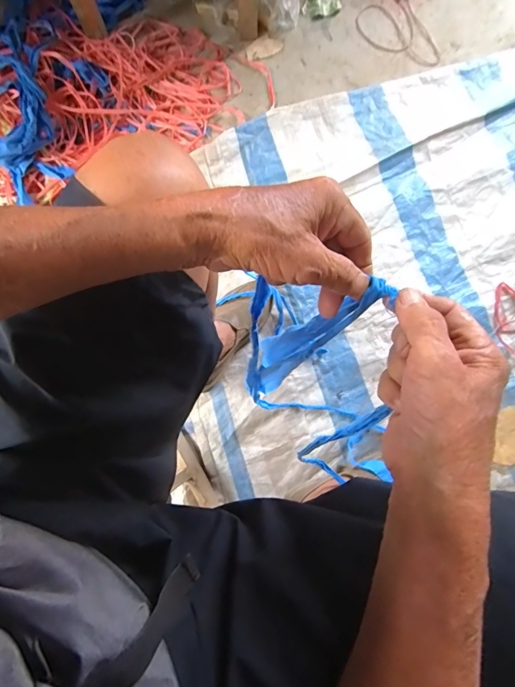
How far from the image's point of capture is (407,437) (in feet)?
0.800

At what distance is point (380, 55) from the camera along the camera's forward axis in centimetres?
101.8

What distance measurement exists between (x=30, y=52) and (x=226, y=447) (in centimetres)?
107.2

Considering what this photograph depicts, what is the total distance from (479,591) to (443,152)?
0.989 m

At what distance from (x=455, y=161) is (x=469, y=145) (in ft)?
0.202

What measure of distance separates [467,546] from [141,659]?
23.0 cm

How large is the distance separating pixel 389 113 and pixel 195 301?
884 mm

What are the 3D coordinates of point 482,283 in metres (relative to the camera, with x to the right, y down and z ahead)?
(0.496, -0.132, 0.859)

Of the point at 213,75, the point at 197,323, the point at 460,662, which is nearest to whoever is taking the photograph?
the point at 460,662

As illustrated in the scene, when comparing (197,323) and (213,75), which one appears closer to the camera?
(197,323)

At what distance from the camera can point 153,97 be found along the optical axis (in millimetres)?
986

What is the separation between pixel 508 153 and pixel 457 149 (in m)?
0.124

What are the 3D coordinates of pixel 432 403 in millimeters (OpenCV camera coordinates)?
(103, 35, 229)

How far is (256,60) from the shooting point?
102.0 cm

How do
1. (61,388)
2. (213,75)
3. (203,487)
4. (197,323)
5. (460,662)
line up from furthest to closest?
(213,75) → (203,487) → (197,323) → (61,388) → (460,662)

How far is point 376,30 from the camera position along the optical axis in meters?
1.042

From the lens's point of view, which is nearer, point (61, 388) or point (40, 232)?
point (40, 232)

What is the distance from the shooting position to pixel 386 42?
3.381 feet

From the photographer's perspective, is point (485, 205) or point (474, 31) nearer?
point (485, 205)

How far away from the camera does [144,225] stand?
21.7 centimetres

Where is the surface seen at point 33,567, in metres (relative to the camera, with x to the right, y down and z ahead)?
(-0.160, 0.159, 0.268)

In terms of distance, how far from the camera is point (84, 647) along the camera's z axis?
9.72 inches

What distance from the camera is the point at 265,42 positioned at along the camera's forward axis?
1029 millimetres
